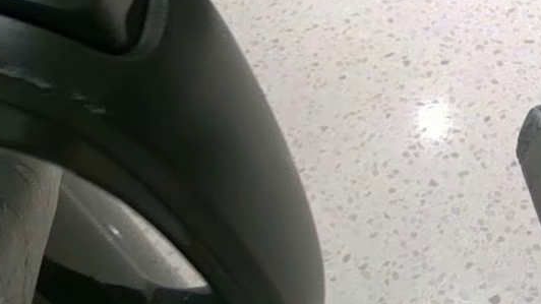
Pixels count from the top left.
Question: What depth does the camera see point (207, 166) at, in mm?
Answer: approx. 100 millimetres

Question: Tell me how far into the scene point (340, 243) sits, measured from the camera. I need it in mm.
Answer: approx. 274 millimetres

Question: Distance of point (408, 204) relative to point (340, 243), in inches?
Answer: approx. 1.3 inches

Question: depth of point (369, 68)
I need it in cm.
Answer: approx. 32.3 centimetres

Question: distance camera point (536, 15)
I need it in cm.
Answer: approx. 32.1 centimetres

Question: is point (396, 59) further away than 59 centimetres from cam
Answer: no

